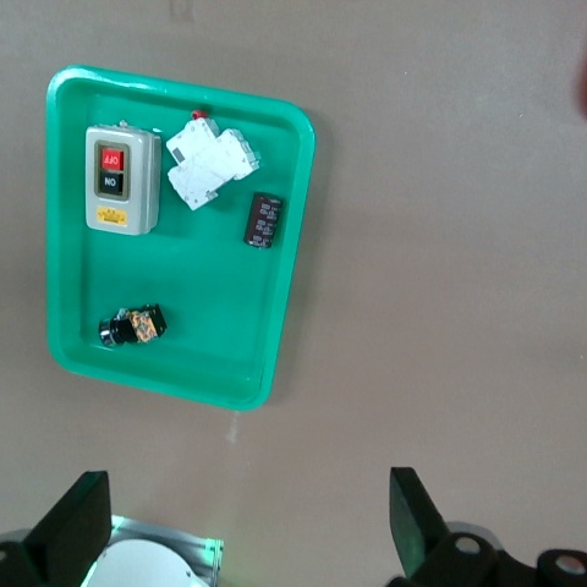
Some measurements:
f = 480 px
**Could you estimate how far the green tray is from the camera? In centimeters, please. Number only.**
52.3

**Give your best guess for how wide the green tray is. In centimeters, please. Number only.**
26.0

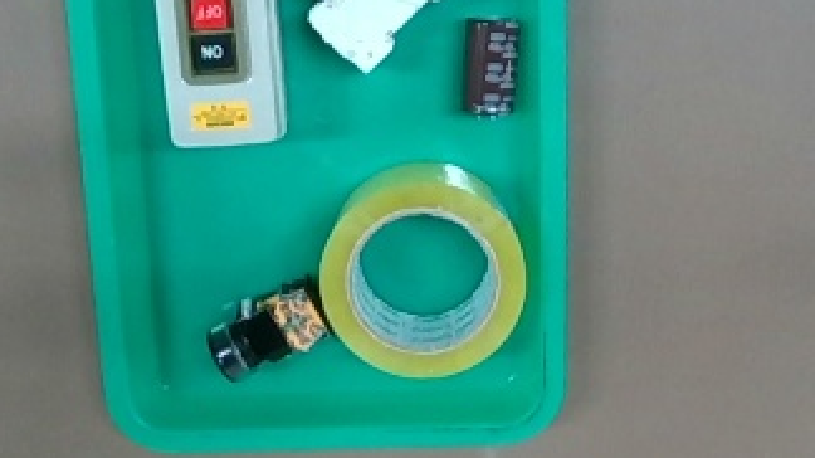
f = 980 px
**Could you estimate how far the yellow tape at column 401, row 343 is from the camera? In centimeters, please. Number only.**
53.9

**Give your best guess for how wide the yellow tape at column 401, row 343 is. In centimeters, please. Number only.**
10.9

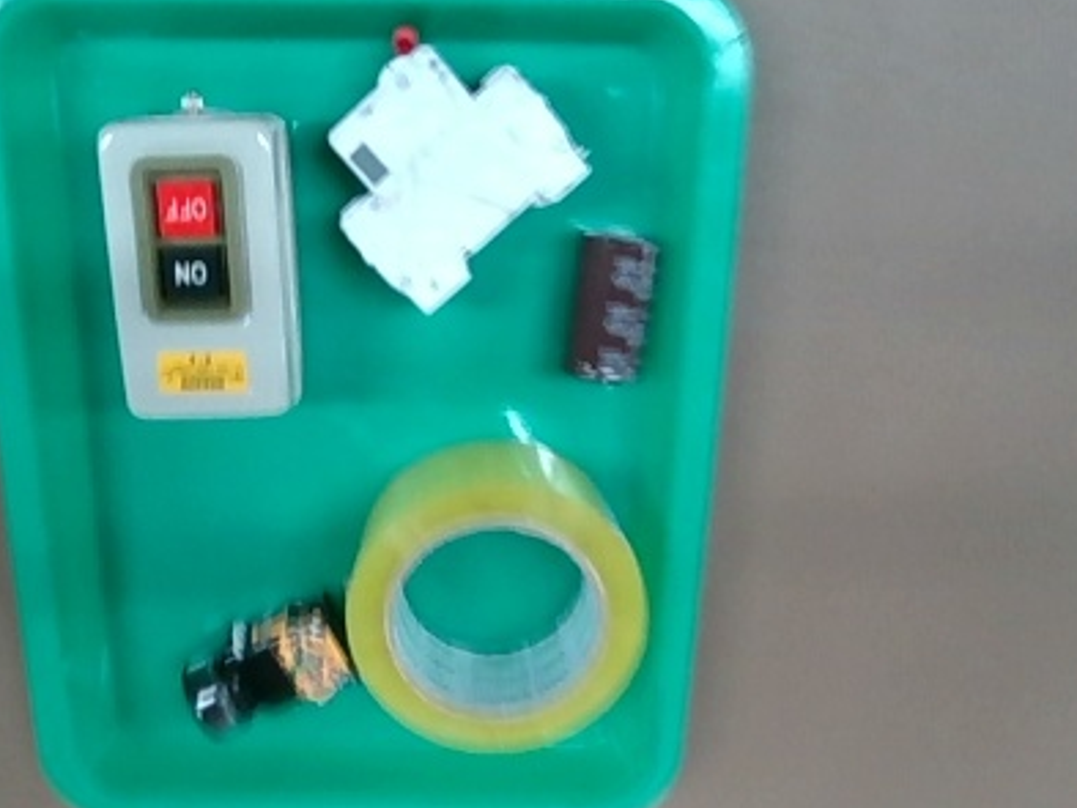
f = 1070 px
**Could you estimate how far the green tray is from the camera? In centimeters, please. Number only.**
43.2

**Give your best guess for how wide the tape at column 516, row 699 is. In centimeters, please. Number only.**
10.9

